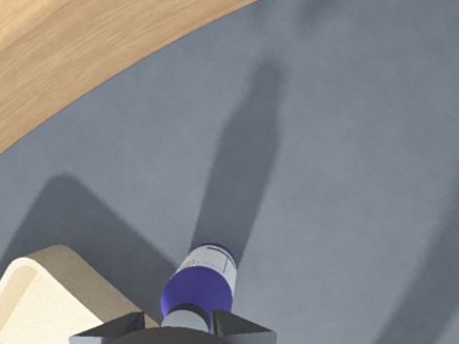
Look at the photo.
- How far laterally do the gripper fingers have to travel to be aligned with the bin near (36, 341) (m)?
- 0.193 m left
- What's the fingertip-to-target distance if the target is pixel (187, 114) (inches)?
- 9.0 in
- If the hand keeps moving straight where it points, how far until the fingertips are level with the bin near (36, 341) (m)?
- 0.202 m
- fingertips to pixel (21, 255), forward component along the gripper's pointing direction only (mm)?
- 214 mm
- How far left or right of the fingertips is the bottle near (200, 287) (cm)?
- 1.4 cm right
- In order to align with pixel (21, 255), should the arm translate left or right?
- left
